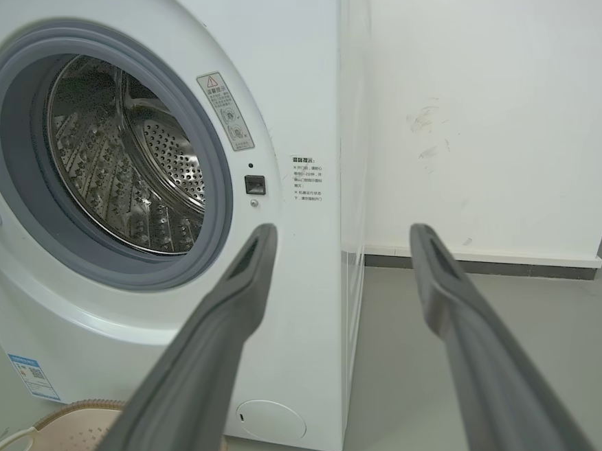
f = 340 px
Determine whether the point at [278, 143] is positioned at a distance of less than 170 mm from the camera. No.
The point at [115, 125] and the point at [539, 255]: which one is nearer to the camera? The point at [115, 125].
Are the camera and the point at [315, 304] separated by more than 230 mm? Yes.
The point at [317, 358] from the point at [539, 255], distance? 830 mm.
